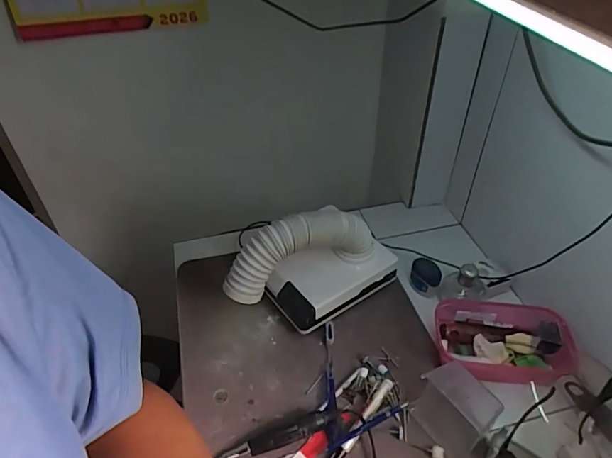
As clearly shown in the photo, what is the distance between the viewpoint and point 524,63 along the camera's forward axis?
0.696 m

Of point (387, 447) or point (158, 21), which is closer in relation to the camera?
point (387, 447)

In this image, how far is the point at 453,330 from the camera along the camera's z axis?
0.694 meters

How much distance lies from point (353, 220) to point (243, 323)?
255 millimetres

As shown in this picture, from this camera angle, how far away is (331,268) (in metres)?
0.726

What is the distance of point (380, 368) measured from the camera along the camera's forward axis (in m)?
0.667

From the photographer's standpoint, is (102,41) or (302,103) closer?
(102,41)

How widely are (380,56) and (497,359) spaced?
527 millimetres

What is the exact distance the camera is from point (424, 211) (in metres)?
0.959

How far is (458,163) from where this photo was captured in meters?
0.912

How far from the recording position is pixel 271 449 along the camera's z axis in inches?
23.12

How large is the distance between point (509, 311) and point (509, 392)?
4.75 inches

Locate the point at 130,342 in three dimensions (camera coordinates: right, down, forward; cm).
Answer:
(-13.7, 8.9, 34.4)

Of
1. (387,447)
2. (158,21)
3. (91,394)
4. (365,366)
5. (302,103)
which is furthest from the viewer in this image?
(302,103)

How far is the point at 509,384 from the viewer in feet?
2.162

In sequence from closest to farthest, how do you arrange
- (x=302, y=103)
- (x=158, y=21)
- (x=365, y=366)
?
(x=365, y=366), (x=158, y=21), (x=302, y=103)

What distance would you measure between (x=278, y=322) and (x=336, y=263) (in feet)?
0.467

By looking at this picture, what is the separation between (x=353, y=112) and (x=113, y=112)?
528 millimetres

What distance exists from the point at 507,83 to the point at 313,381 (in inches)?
22.68

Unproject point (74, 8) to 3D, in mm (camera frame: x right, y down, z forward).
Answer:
(-395, -377, 753)

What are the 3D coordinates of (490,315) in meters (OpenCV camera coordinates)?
(0.294, 0.139, 0.704)

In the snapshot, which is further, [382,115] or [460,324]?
[382,115]

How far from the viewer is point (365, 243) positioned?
0.728 m
